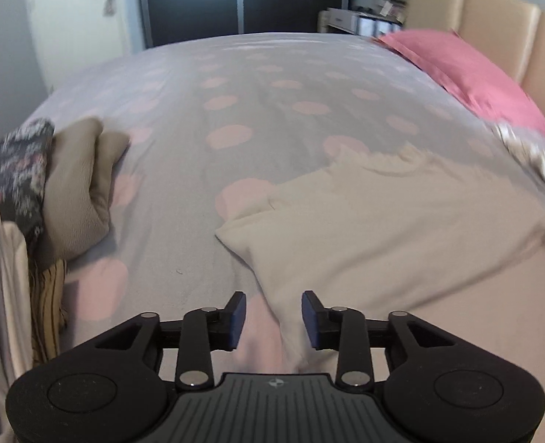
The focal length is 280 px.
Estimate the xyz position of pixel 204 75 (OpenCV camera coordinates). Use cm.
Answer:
(-18.6, -40.0, 66.5)

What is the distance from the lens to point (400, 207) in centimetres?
30.5

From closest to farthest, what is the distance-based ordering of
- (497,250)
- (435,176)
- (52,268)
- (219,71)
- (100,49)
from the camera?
(52,268)
(497,250)
(435,176)
(219,71)
(100,49)

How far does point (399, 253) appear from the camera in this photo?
25.7cm

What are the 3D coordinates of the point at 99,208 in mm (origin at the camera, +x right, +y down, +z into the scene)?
(-190, -16, 260)

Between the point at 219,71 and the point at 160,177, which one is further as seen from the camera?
the point at 219,71

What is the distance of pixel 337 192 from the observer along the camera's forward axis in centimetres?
32.2

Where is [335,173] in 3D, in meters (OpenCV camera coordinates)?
(0.079, -0.060, 0.340)

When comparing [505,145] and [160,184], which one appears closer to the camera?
[160,184]

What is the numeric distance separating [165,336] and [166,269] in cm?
17.3

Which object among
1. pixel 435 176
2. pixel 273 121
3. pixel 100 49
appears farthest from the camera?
pixel 100 49

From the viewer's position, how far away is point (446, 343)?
0.07m

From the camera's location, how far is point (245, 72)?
67.2cm

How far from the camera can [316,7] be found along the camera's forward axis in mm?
1847

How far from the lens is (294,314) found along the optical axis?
20.8 cm

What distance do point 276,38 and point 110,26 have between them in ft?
5.00

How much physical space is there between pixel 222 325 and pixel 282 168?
0.942ft

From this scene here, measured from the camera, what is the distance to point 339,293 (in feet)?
0.72

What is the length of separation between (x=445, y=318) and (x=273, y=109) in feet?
1.46

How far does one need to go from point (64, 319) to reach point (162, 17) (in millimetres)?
2355

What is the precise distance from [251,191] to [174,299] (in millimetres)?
156

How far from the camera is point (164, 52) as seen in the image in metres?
0.96

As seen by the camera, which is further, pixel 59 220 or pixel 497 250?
pixel 497 250
